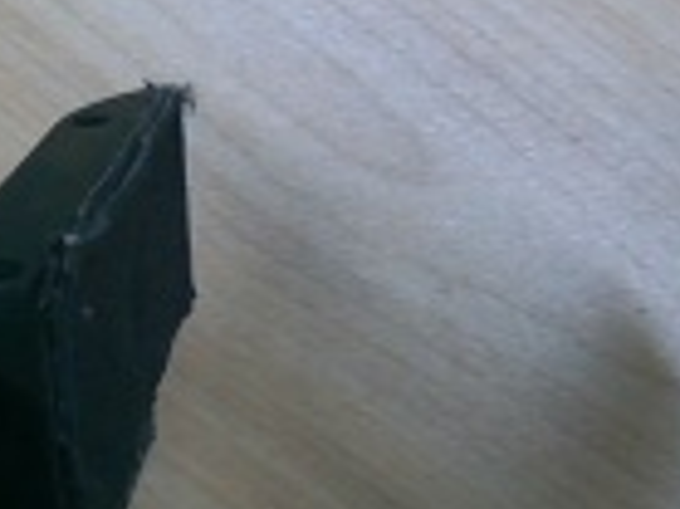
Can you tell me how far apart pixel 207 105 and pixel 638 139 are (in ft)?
0.169

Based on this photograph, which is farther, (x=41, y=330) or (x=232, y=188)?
(x=232, y=188)

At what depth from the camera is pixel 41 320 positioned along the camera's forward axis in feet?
0.220

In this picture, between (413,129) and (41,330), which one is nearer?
(41,330)

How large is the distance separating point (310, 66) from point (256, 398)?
1.55 inches

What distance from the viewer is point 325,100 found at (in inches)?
4.92

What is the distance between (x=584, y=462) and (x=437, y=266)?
2.6 cm

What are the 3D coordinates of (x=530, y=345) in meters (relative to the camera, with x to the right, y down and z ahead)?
(0.021, 0.010, 0.119)

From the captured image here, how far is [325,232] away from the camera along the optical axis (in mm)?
121

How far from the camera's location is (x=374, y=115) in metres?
0.125

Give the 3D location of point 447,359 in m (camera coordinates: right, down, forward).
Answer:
(0.012, 0.011, 0.118)

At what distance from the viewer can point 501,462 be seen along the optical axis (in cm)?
11.5

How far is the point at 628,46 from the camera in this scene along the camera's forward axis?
0.129m

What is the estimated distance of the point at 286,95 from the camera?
0.125 m

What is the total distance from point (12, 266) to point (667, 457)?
7.6 cm

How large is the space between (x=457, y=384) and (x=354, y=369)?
0.44 inches

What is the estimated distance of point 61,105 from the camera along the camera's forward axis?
12.3 centimetres

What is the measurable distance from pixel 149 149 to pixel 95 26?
0.046 metres

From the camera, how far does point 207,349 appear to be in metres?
0.117

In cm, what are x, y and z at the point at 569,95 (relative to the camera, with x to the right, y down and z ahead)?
(2.8, -1.9, 12.7)
